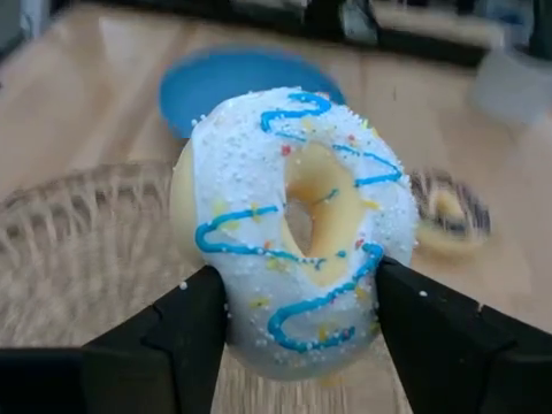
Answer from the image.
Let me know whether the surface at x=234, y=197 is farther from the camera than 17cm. no
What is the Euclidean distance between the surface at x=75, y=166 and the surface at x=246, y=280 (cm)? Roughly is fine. approx 29cm
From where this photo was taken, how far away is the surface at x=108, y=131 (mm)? Around 357mm.
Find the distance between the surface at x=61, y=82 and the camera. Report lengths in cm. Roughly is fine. That's 40cm.
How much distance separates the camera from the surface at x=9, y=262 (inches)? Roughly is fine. It's 10in away.
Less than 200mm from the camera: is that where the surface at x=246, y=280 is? yes
